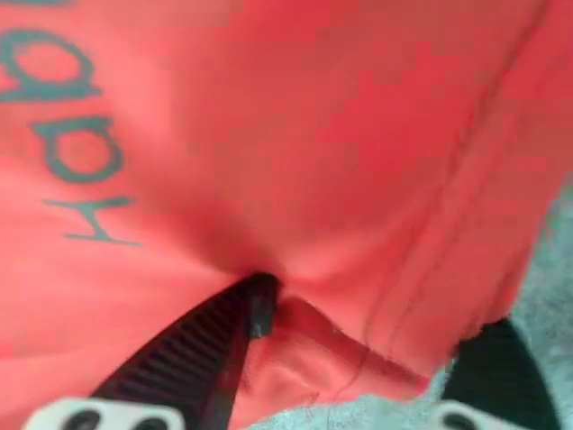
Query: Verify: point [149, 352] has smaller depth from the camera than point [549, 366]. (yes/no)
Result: yes
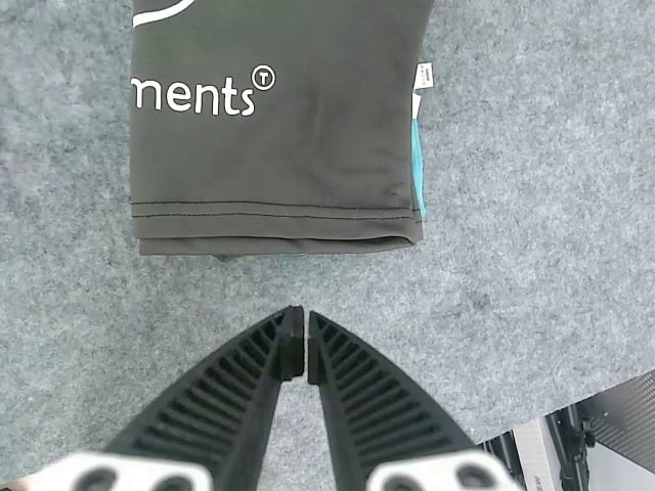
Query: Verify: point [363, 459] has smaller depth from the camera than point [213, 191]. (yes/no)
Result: yes
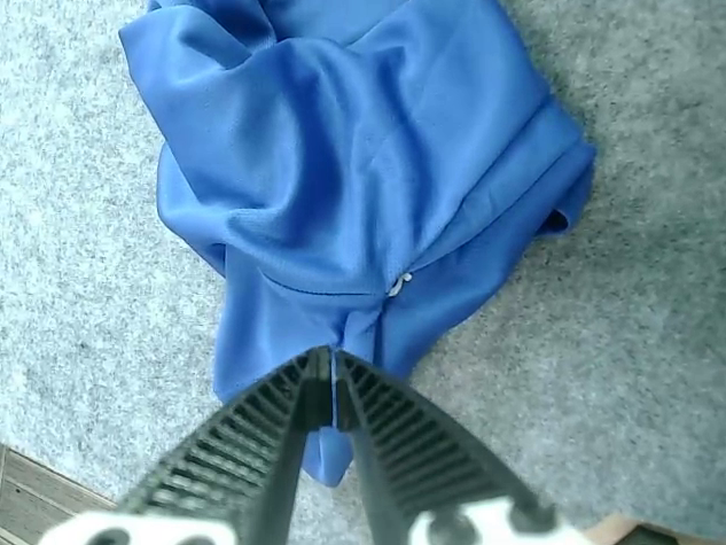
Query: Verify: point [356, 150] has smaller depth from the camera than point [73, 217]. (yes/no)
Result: yes
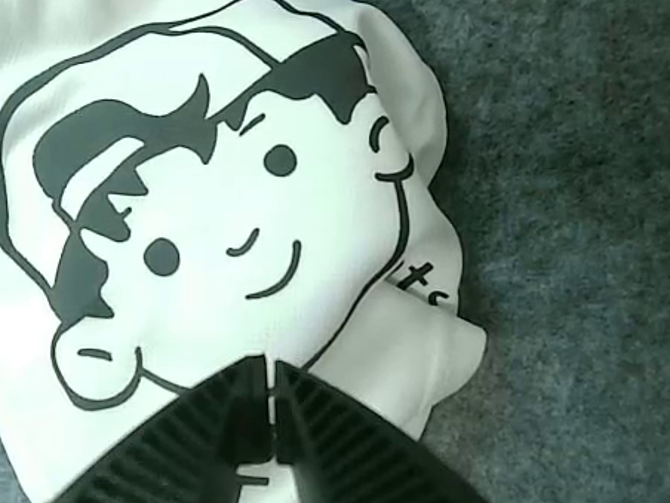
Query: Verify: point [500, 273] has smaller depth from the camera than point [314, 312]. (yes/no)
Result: no
